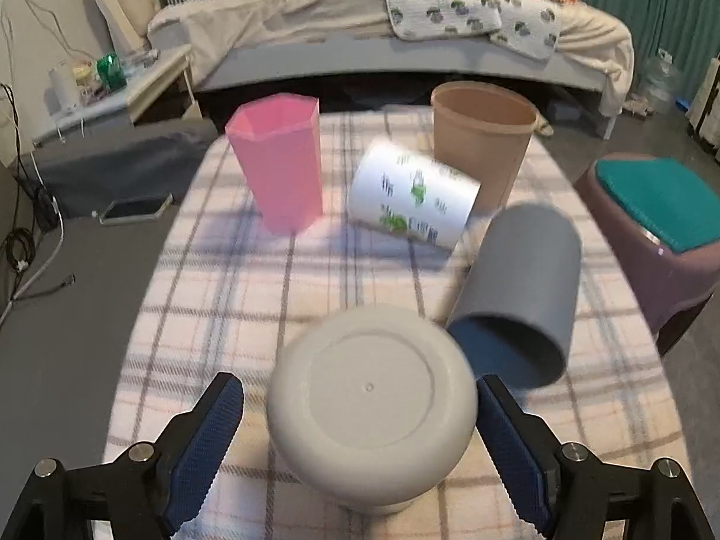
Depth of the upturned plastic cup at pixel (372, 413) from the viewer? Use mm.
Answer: It's 96 millimeters away.
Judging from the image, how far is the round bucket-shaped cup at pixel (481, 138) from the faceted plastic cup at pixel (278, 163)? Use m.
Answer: It's about 0.147 meters.
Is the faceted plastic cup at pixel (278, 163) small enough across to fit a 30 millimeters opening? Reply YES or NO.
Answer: NO
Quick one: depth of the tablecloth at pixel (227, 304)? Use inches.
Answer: About 9.8 inches from the camera.
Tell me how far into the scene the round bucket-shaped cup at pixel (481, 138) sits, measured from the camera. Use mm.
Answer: About 240 millimeters.
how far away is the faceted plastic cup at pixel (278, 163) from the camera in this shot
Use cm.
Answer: The camera is 23.6 centimeters from the faceted plastic cup at pixel (278, 163).
